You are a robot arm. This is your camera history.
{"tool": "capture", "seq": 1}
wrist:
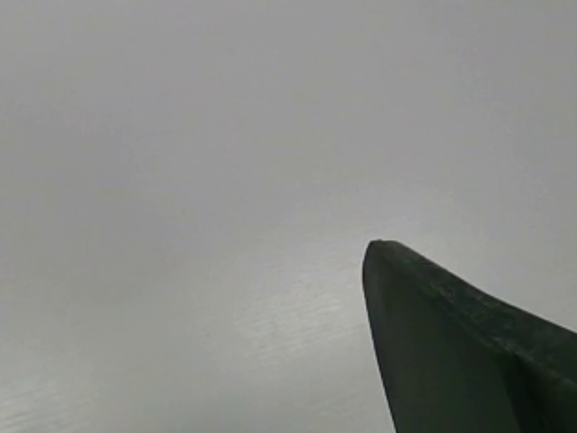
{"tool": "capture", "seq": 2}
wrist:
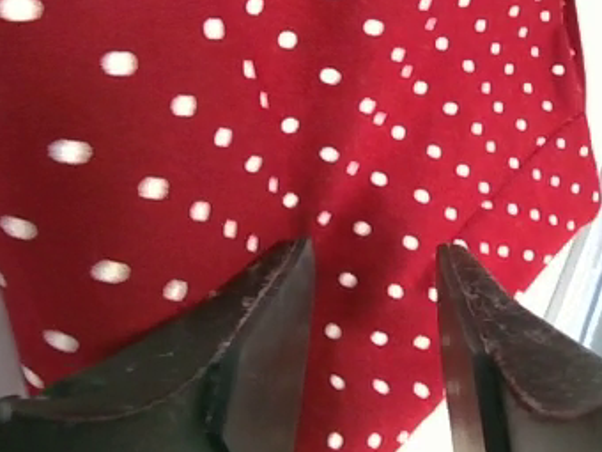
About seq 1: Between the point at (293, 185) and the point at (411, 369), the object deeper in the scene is the point at (293, 185).
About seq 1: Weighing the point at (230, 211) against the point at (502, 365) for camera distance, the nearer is the point at (502, 365).
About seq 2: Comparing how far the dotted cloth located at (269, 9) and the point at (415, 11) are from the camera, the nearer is the dotted cloth located at (269, 9).
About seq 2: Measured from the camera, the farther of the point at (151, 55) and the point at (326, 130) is the point at (326, 130).
